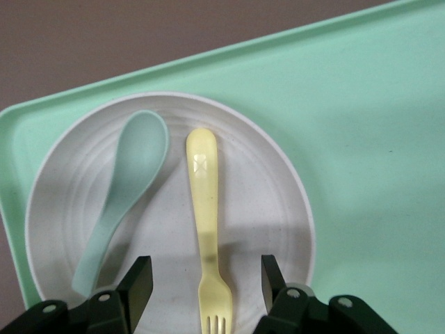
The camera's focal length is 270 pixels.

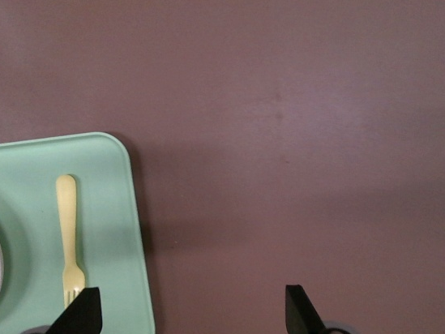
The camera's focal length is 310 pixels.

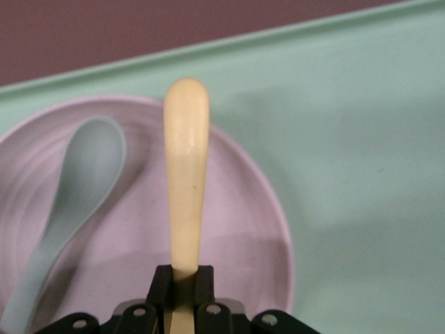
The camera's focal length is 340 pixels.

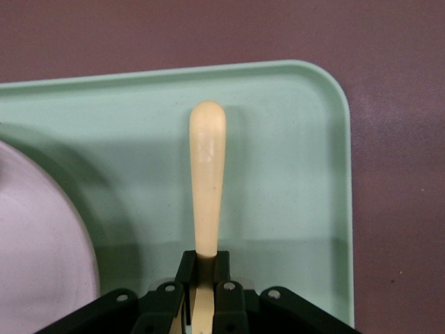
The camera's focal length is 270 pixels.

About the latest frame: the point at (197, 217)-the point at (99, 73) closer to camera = the point at (197, 217)
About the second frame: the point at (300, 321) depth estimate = 12.1 cm
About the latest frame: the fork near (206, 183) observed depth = 12.8 cm
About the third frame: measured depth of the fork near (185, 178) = 12.6 cm
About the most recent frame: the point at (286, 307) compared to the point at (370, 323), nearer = the point at (286, 307)
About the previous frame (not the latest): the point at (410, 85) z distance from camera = 20.4 cm
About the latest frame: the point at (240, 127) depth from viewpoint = 16.8 cm
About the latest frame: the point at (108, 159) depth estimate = 17.3 cm
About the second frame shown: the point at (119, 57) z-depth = 34.0 cm
